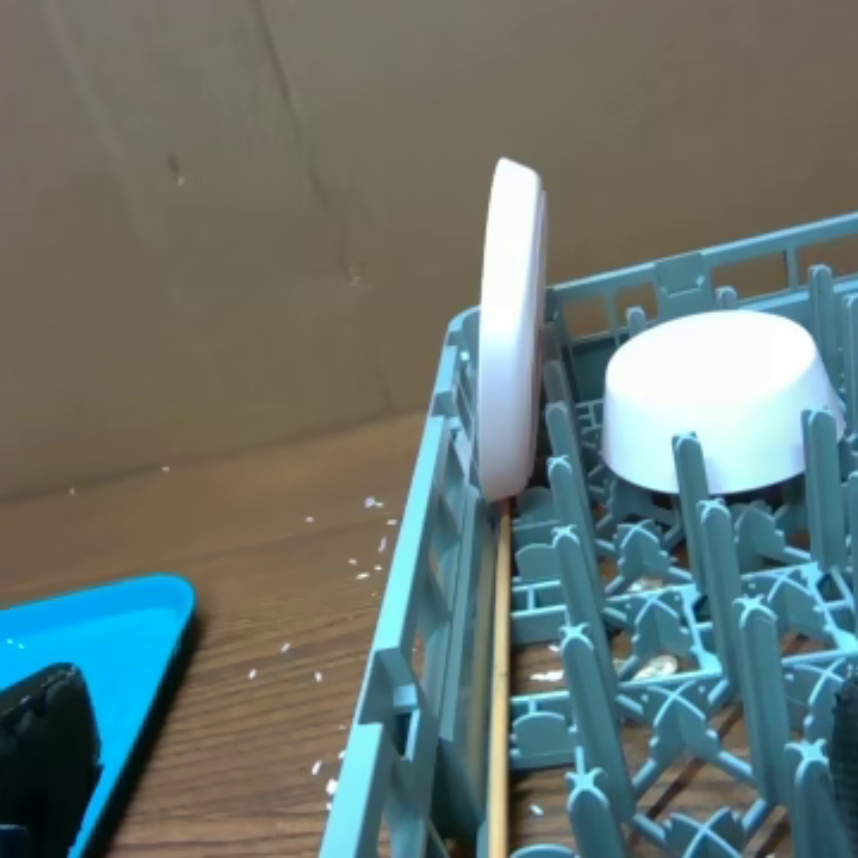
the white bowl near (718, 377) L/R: Right.
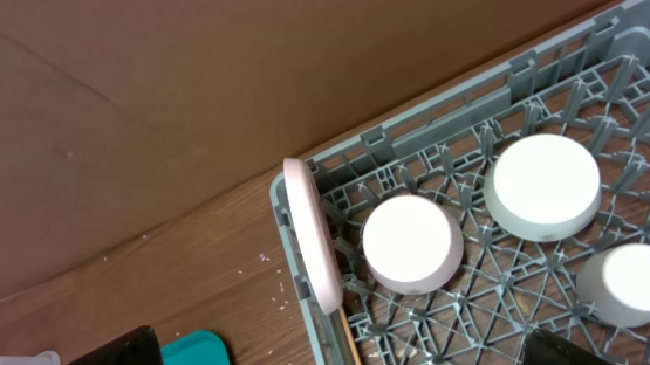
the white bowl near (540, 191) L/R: Right.
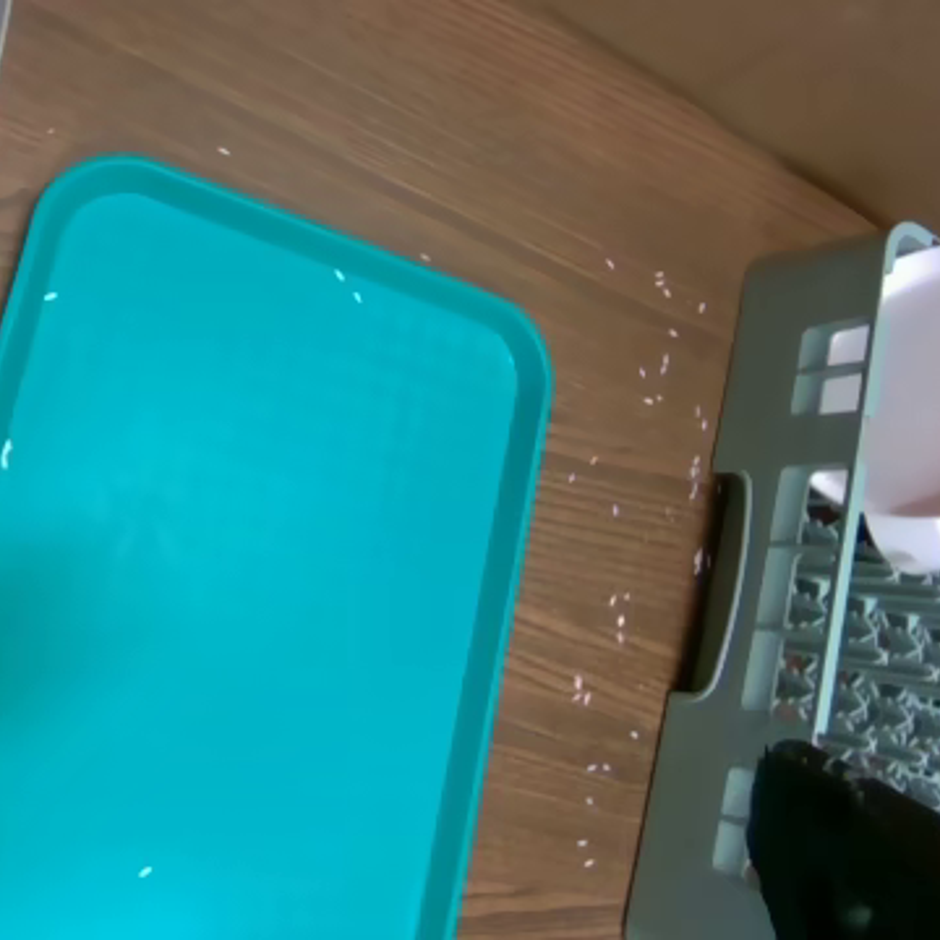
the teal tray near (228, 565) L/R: Left.
